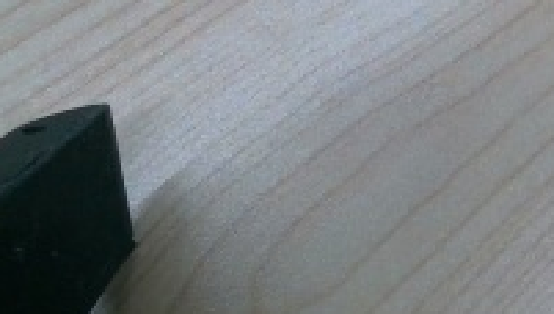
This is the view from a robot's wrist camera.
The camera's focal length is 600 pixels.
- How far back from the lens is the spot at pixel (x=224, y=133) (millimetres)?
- ~105 mm
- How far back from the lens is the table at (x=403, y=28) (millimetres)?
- ~107 mm
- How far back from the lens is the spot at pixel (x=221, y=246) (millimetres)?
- ~98 mm
